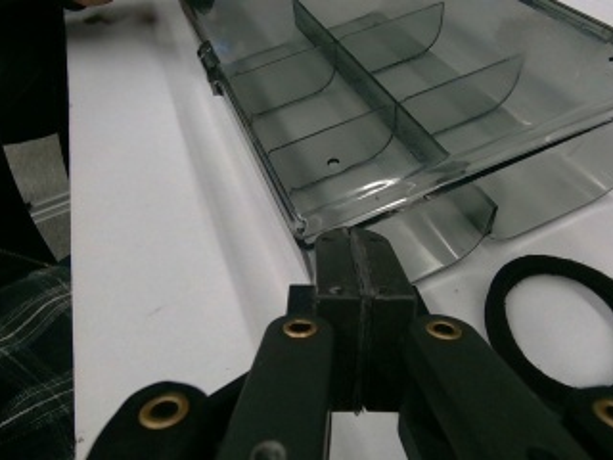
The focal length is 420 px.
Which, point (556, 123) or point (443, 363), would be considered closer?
point (443, 363)

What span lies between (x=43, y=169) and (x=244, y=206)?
1401mm

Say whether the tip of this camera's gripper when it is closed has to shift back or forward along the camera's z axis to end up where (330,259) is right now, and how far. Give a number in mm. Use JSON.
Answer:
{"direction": "back", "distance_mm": 29}

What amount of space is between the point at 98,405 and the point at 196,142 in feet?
0.420

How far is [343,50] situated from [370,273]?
5.78 inches

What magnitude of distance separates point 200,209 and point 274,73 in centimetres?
9.9

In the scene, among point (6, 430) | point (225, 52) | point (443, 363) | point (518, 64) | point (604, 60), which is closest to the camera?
point (443, 363)

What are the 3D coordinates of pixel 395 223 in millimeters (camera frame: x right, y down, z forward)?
(23, -2, 109)

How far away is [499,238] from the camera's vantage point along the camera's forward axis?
0.146m

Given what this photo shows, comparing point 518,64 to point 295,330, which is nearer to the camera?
point 295,330

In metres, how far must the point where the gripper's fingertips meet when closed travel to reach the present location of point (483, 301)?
0.057

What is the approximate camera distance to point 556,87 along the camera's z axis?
6.29 inches

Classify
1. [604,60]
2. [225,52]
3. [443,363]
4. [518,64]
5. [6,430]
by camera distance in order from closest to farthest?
1. [443,363]
2. [604,60]
3. [518,64]
4. [6,430]
5. [225,52]

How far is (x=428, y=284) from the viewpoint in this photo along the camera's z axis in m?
0.142

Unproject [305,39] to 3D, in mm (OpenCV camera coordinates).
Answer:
(-1, -112, 243)

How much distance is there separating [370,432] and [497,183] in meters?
0.077

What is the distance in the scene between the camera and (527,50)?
16.7 centimetres

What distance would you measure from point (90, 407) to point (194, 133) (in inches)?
5.39

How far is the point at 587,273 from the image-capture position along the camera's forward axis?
0.130 m

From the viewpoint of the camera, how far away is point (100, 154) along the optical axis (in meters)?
0.220

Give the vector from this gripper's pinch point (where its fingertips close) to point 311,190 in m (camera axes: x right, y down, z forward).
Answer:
(-0.007, -0.023, 0.064)

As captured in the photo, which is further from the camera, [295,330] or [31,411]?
[31,411]

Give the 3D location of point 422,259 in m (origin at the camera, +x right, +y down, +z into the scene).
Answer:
(0.037, 0.010, 0.134)

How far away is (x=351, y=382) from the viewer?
78 millimetres

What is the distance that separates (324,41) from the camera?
0.700ft

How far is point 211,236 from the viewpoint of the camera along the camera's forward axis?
0.563ft

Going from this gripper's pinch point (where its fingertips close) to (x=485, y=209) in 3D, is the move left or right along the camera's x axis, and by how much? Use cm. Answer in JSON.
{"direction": "right", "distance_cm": 4.5}
